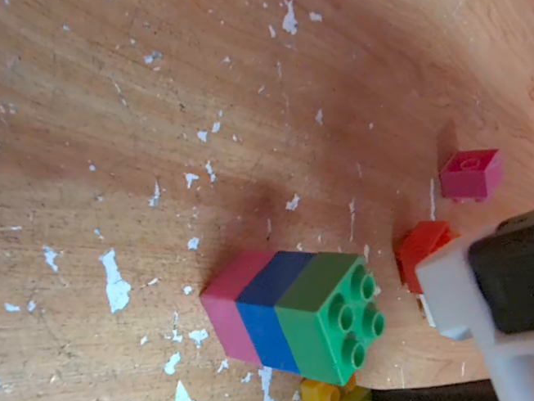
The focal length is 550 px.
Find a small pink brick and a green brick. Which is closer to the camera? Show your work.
Small pink brick: pixel (472, 172), depth ≈ 36.3 cm
Green brick: pixel (330, 319), depth ≈ 18.3 cm
Depths: 18.3 < 36.3
Closer to the camera: green brick
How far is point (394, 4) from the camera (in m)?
0.316
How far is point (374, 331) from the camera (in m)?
0.203
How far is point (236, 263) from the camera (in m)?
0.225
